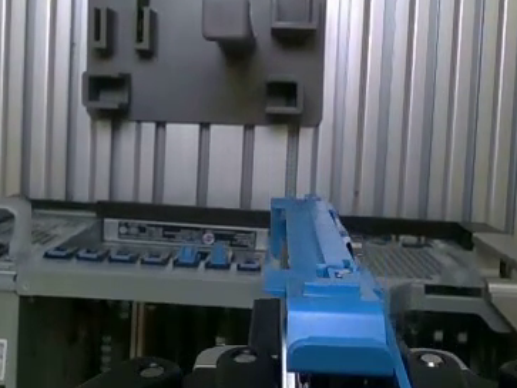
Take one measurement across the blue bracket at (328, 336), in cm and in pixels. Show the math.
Real span ≈ 2.1 cm
Edge pixels: (287, 344), (391, 326)
Span in pixels = √((391 − 287)² + (344 − 326)²) = 106 px
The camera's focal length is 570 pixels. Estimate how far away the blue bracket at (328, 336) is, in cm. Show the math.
Depth = focal length × real span / span in pixels = 570 × 2.1 / 106 = 11.3 cm
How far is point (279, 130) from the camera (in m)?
0.498
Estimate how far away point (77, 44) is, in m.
0.492
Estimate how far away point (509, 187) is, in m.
0.502
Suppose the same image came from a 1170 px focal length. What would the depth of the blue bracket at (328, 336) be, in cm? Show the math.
Depth = focal length × real span / span in pixels = 1170 × 2.1 / 106 = 23.2 cm
